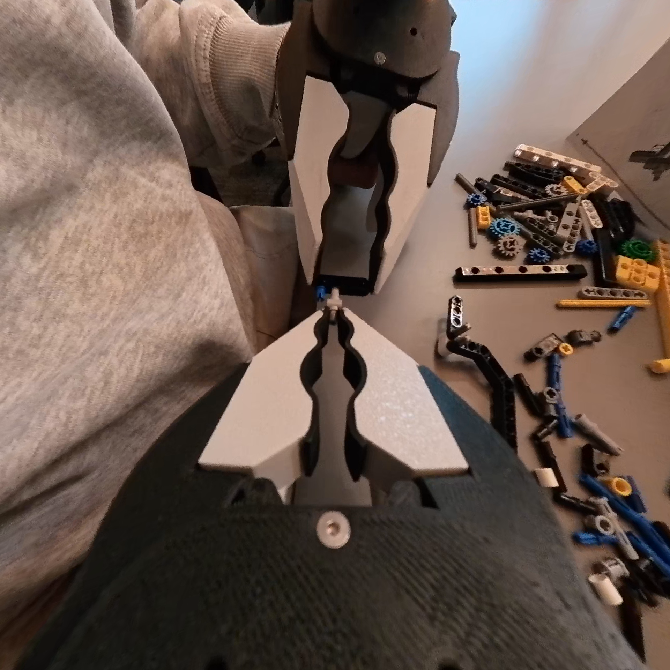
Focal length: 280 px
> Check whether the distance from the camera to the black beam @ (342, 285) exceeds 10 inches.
no
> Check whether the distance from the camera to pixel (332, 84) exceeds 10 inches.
no
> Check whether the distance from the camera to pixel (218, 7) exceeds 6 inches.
yes
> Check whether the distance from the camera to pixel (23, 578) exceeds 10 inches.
no
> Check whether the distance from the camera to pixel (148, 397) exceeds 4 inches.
yes
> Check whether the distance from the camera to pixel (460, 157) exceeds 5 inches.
yes
